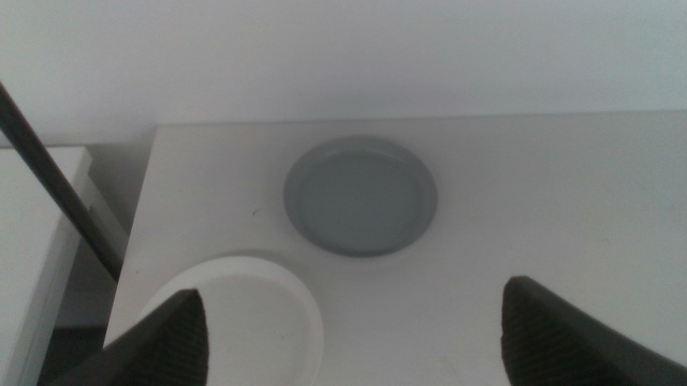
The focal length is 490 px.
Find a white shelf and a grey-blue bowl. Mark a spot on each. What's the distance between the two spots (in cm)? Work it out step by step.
White shelf: at (31, 247), depth ≈ 55.1 cm
Grey-blue bowl: at (361, 195), depth ≈ 60.5 cm
Difference in the image plane ≈ 37.8 cm
Depth difference = 60.5 − 55.1 = 5.4 cm
Straight-line distance = √(difference in the image plane² + depth difference²) = √(37.8² + 5.4²) = 38.2 cm
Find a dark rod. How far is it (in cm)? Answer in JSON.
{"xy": [54, 171], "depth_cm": 43.1}
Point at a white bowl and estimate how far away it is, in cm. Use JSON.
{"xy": [242, 321], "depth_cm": 50.4}
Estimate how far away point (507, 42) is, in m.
0.600
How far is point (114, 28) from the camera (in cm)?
56.1
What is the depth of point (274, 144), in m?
0.660
